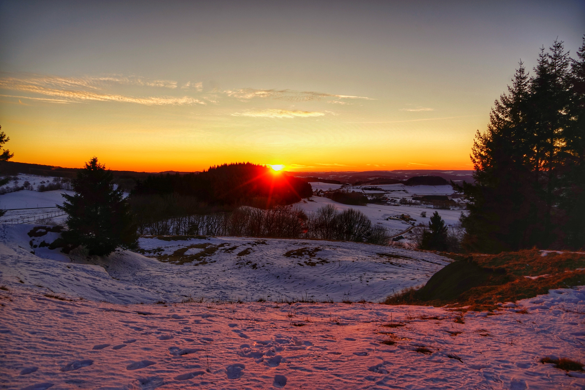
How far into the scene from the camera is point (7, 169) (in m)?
13.4

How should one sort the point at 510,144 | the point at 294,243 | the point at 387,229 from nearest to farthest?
the point at 510,144
the point at 294,243
the point at 387,229

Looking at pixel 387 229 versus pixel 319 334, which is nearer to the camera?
pixel 319 334

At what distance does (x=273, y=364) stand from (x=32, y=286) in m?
8.91

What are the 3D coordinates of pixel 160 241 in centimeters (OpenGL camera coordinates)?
(-1486, -524, -2981)

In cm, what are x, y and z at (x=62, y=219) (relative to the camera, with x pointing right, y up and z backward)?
(-4438, -470, -5091)

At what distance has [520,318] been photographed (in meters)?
6.42

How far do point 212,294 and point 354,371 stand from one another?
1283cm

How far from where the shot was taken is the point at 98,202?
62.4 feet

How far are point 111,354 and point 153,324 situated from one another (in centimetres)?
203

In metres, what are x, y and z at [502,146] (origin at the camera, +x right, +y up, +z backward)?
(18.26, 4.23, -23.00)

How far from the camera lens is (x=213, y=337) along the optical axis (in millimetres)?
5836

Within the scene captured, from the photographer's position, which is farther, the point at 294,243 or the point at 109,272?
the point at 294,243

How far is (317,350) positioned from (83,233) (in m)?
19.6

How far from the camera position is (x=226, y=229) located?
158 ft

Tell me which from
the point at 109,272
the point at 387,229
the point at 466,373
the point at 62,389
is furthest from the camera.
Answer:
the point at 387,229

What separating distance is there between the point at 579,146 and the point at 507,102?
7.74 meters

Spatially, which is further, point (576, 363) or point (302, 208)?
point (302, 208)

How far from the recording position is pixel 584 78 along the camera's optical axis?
19125 millimetres

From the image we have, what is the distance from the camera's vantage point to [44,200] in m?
77.7

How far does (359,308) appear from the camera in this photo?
31.0 feet

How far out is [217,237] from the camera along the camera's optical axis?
33.5 meters

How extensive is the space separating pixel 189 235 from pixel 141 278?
587 inches
